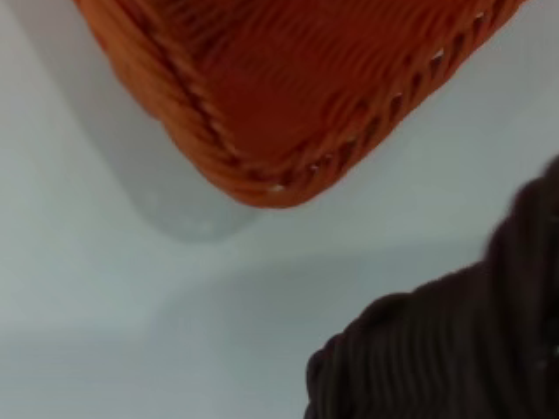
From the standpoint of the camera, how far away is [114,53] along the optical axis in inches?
13.08

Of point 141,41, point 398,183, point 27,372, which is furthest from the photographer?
point 398,183

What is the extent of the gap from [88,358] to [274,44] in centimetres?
13.1

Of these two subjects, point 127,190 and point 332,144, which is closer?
point 332,144

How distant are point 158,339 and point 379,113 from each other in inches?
5.03

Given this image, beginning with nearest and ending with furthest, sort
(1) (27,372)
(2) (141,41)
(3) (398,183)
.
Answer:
(2) (141,41) < (1) (27,372) < (3) (398,183)

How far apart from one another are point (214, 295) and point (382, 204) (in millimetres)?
91

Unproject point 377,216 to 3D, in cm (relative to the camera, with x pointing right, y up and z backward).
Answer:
(4.2, -0.3, -45.4)

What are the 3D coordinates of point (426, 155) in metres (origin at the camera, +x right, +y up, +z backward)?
(0.065, 0.024, -0.468)

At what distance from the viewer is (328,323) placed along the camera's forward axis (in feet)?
1.452

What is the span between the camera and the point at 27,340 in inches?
14.39

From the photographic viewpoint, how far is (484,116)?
48.7 cm

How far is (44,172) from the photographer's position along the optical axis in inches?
14.36

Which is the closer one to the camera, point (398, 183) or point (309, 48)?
point (309, 48)

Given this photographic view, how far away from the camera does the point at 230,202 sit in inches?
16.13

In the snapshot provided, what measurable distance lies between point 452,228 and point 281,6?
0.144 metres

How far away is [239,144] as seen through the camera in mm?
322

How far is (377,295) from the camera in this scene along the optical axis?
0.457 m

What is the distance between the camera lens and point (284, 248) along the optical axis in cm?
42.7

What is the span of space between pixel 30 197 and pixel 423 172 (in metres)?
0.182

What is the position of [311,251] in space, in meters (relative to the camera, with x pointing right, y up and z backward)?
(0.013, -0.017, -0.435)

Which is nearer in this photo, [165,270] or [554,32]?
[165,270]

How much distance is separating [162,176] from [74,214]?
0.123 ft
